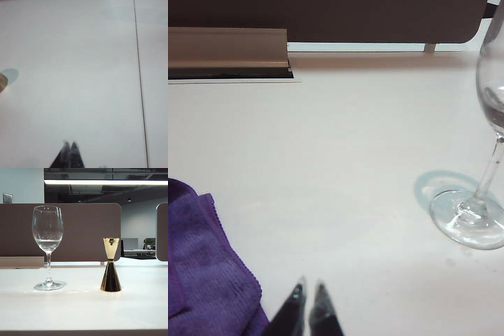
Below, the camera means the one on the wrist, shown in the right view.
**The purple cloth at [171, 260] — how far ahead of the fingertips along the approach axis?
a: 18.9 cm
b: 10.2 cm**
b

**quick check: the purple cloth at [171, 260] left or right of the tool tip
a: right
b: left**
b

